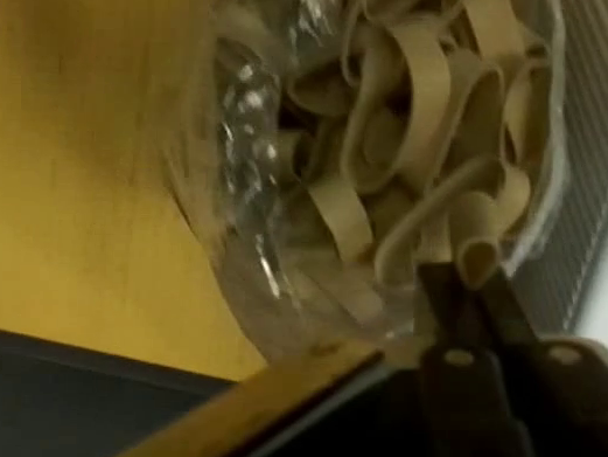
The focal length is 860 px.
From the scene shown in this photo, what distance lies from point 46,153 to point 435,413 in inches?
16.12

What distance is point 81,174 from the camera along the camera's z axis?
48.2 centimetres

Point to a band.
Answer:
(474, 240)

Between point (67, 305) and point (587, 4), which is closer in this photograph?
point (587, 4)

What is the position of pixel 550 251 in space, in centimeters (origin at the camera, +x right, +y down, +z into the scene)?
(9.5, 0.9, 32.8)

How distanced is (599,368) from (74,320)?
0.48m

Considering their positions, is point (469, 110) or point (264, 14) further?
point (264, 14)

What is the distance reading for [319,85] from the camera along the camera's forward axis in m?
0.27

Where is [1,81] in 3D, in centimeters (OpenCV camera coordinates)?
(-15.8, -7.7, 45.3)

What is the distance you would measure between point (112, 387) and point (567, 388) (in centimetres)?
48.9

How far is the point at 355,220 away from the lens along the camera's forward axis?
264mm

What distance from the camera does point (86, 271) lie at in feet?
1.73

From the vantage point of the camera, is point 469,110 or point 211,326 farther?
point 211,326

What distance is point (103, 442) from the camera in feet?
1.79

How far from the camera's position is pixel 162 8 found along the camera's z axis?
0.41m

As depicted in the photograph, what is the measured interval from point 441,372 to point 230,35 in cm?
18.5

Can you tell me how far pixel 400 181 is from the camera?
0.26 m

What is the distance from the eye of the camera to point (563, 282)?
0.31 meters
